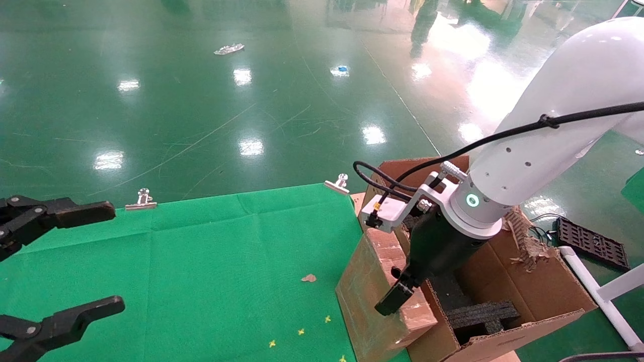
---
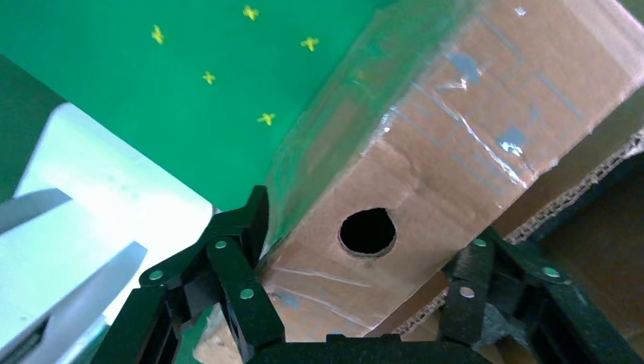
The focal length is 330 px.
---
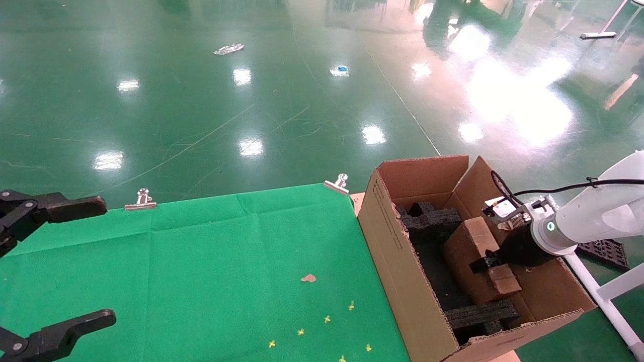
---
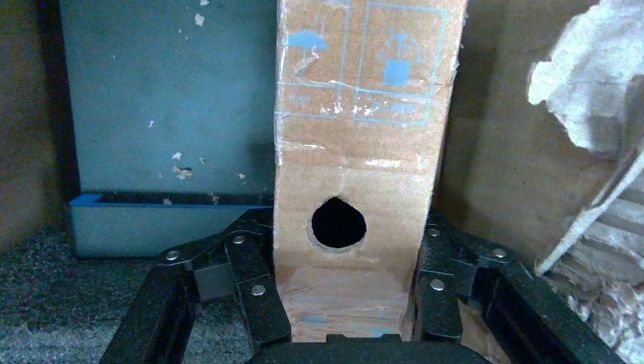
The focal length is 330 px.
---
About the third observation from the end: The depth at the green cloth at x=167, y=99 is 0.34 m.
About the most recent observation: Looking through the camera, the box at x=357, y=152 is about 0.10 m away.
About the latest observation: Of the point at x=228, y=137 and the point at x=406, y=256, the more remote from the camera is the point at x=228, y=137.
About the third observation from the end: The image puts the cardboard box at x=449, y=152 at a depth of 0.10 m.
